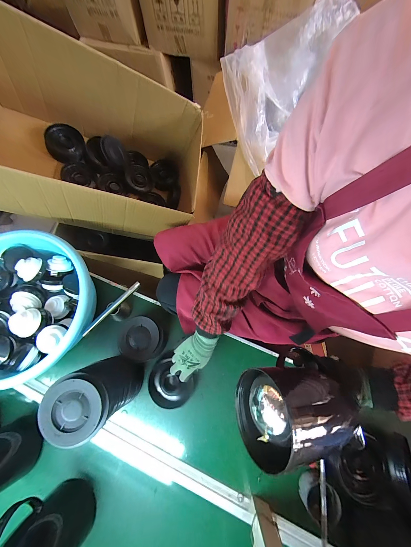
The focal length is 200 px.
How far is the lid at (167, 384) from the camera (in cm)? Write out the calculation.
Endpoints: (196, 373), (162, 408)
True size ≈ 13.3 cm
Apparent size = sqrt((196 - 162)^2 + (408 - 373)^2) = 49 px
Distance from the camera = focal length * true size / apparent size = 200 * 13.3 / 49 = 54.3 cm
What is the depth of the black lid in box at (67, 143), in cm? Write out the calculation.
Endpoints: (44, 142), (85, 142)
True size ≈ 15.2 cm
Apparent size = 85 - 44 = 41 px
Distance from the camera = focal length * true size / apparent size = 200 * 15.2 / 41 = 74.1 cm
